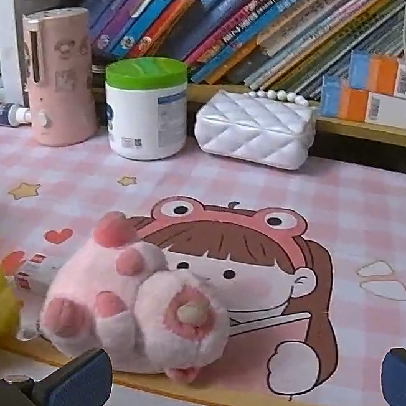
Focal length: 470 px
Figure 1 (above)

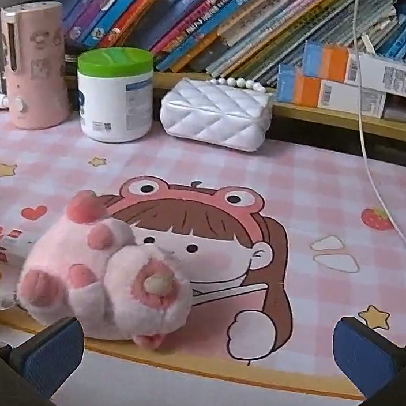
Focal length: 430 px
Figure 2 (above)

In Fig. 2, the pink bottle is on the left.
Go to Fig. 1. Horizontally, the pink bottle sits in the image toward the left.
